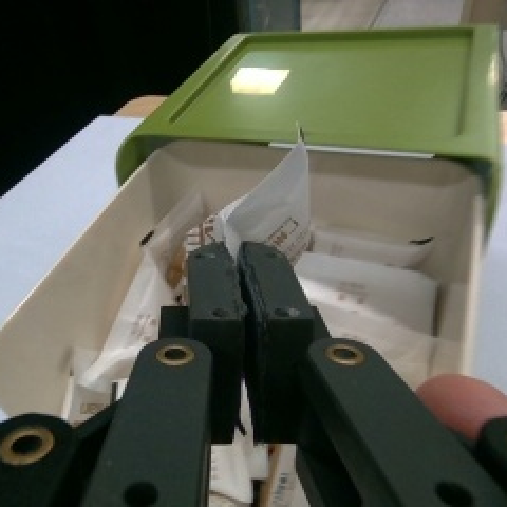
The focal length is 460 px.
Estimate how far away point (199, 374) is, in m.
0.066
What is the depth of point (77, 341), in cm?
18.3
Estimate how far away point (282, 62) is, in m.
0.239
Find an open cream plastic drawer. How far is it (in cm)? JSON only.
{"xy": [55, 307], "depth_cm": 17.0}
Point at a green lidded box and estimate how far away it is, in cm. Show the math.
Pixel: (339, 85)
Opposite edges: (176, 89), (499, 127)
Span in pixels = √((499 - 176)² + (127 - 89)²) = 325 px
True span ≈ 13.9 cm
Depth = focal length × true span / span in pixels = 460 × 13.9 / 325 = 19.7 cm
